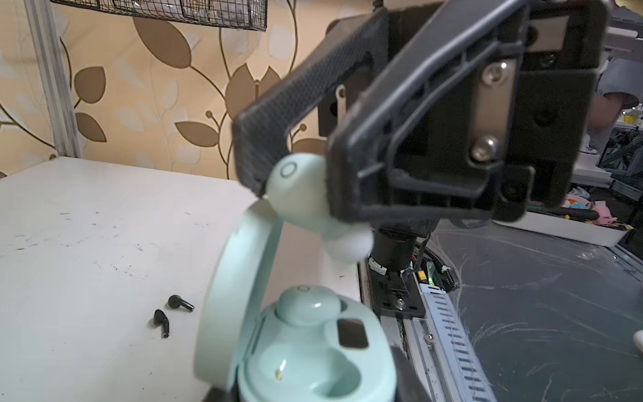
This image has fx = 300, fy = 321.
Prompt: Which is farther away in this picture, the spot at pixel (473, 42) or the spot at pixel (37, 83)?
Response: Seen from the camera, of the spot at pixel (473, 42) and the spot at pixel (37, 83) the further one is the spot at pixel (37, 83).

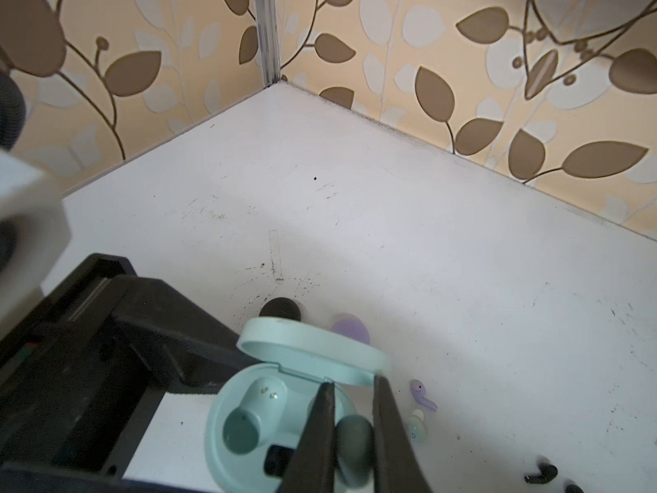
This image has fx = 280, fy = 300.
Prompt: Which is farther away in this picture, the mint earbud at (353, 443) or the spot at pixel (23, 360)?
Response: Seen from the camera, of the mint earbud at (353, 443) and the spot at pixel (23, 360) the further one is the spot at pixel (23, 360).

